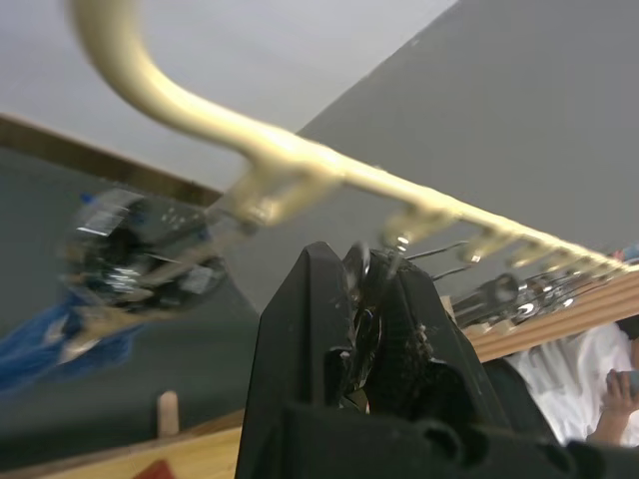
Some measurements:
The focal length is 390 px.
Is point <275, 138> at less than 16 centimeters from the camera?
yes
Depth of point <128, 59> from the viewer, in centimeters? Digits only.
6.1
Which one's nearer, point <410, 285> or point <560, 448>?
point <560, 448>
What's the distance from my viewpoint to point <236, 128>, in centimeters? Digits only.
7.1
